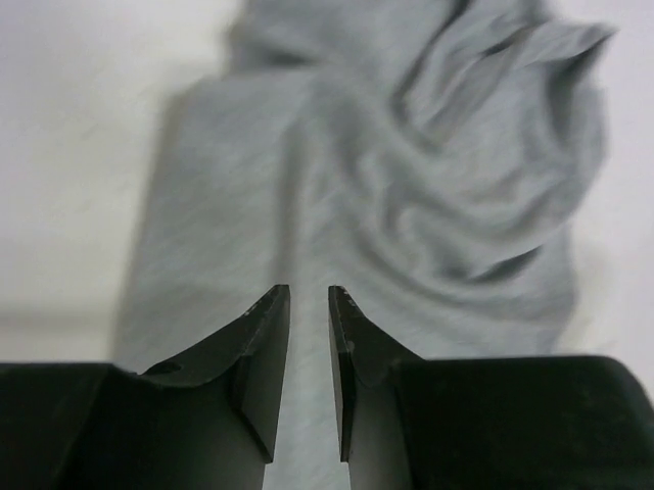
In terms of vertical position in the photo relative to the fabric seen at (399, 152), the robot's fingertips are further down.
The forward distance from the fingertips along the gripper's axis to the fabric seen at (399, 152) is 11.2 cm.
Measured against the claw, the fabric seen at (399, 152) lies right.
